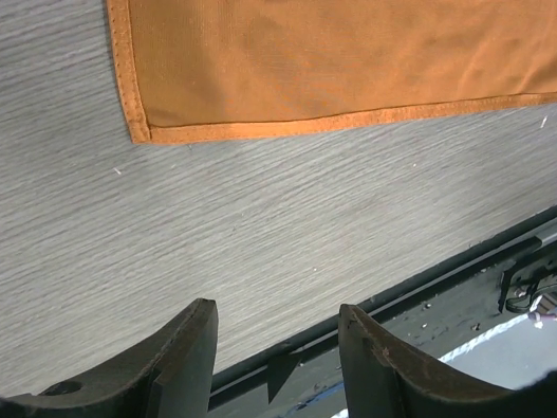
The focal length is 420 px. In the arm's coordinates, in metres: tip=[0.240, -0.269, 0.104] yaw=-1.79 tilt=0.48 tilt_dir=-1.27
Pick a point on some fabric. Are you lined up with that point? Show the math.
Fabric: at (210, 69)
Where the gripper would land: (205, 194)
Gap right in the image: about 0.008 m
Gap up in the image: about 0.061 m
Image right, in the arm's axes = (cos(yaw), sin(yaw)) = (cos(-1.79), sin(-1.79)) = (-0.217, -0.976)
Image up, in the arm's axes = (-sin(yaw), cos(yaw)) = (0.976, -0.217)
Move = gap right * image right + gap up * image up = 0.008 * (-0.217, -0.976) + 0.061 * (0.976, -0.217) = (0.058, -0.021) m
Target = tip + move = (0.240, -0.269) + (0.058, -0.021) = (0.298, -0.290) m
Length of the move = sqrt(0.058^2 + (-0.021)^2) = 0.062 m
Lined up (within 0.02 m)? 0.062 >= 0.02, so no
